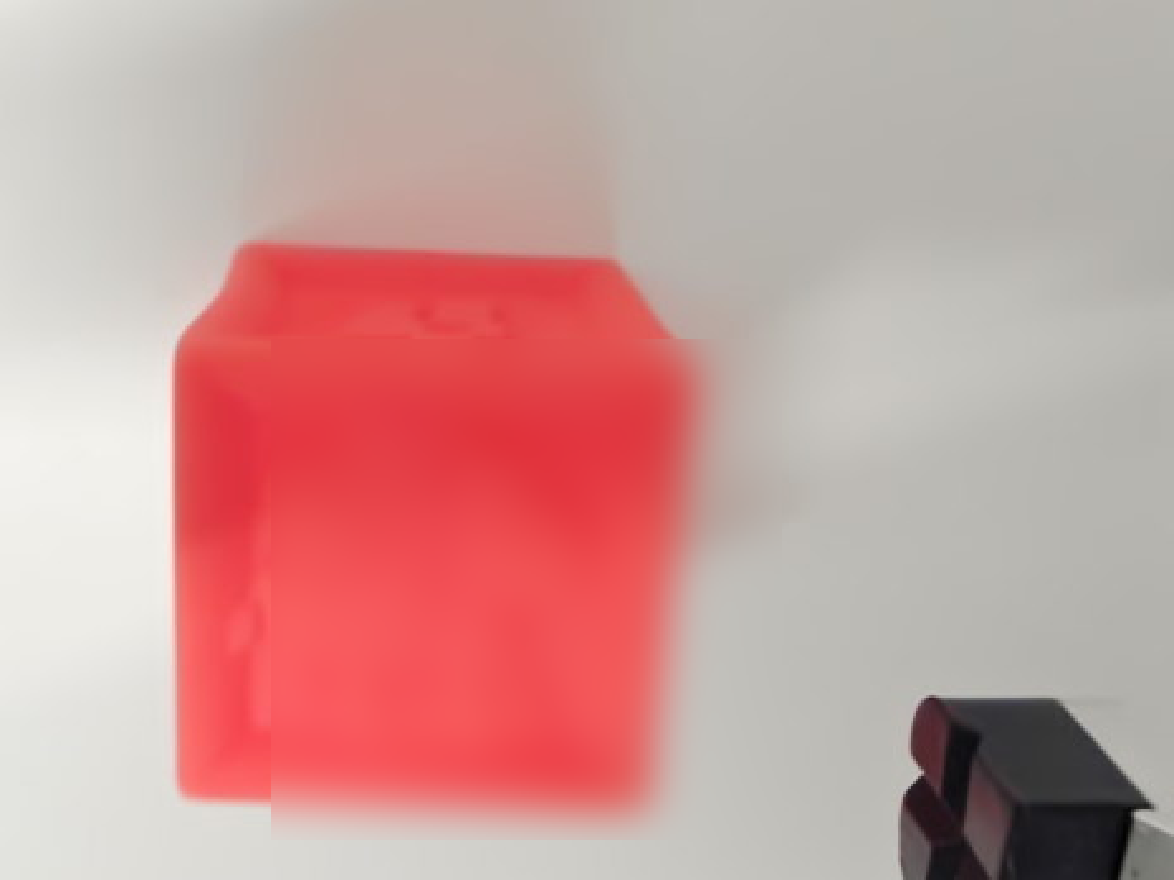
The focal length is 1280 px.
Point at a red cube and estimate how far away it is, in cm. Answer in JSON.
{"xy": [431, 446], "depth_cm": 13.6}
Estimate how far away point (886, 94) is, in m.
0.173
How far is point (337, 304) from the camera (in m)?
0.166
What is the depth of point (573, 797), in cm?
14.7
